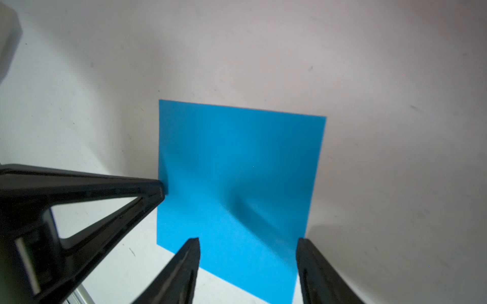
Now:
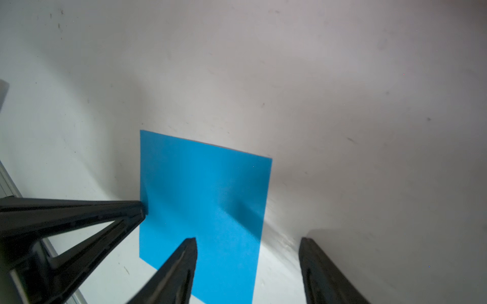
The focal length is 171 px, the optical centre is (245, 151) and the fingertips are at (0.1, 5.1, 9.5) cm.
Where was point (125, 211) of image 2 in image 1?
[144, 188]
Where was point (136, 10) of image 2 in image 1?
out of view
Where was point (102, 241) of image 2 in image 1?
[119, 221]
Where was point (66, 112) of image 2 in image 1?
[63, 78]
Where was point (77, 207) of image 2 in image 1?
[92, 178]
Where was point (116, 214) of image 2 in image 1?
[134, 190]
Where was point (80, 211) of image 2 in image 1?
[96, 181]
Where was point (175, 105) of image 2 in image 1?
[202, 70]
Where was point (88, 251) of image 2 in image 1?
[102, 231]
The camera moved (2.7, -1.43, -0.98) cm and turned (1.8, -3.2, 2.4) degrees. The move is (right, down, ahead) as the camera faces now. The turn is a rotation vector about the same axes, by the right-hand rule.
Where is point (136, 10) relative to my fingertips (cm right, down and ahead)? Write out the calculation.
In image 1: out of view, so can't triangulate
Estimated depth: about 12.9 cm
Right of the camera: about -8.2 cm
Down from the camera: about -9.9 cm
From the fingertips = (right, down, depth) - fingertips = (-8.2, -9.9, 12.9) - (0.1, 5.1, 9.5) = (-8.3, -15.0, 3.4) cm
Between the fingers? no
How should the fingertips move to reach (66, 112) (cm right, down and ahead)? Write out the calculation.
In image 1: (63, 78)
Lens distortion: small, but non-square pixels can throw off triangulation
Estimated depth: about 19.3 cm
Right of the camera: about -20.2 cm
Down from the camera: about -4.1 cm
From the fingertips = (right, down, depth) - fingertips = (-20.2, -4.1, 19.3) - (0.1, 5.1, 9.5) = (-20.3, -9.2, 9.8) cm
Between the fingers? no
